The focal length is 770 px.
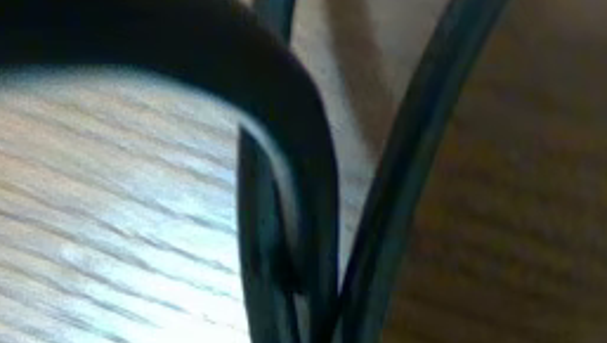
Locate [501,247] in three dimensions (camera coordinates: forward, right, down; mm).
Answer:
(90, 23, 9)

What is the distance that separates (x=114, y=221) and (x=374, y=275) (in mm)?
36

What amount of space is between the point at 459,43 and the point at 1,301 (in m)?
0.071

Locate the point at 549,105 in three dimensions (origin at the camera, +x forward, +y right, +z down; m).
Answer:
(0.087, 0.027, -0.007)

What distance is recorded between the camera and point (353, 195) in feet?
0.304

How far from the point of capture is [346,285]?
0.090 m

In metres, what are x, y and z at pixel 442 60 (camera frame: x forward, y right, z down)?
(0.087, 0.016, -0.012)

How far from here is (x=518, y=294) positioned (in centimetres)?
9.0

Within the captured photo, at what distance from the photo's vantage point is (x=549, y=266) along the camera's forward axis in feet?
0.291

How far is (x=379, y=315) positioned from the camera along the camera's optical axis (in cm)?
9.0

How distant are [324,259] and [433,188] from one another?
1.6cm

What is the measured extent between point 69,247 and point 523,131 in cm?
6.0

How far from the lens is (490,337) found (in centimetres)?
9.1

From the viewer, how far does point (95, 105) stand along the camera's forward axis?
99 mm

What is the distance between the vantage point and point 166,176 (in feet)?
0.323

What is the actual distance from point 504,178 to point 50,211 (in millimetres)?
59

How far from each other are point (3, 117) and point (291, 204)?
0.044 m

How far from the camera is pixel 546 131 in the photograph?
0.286ft
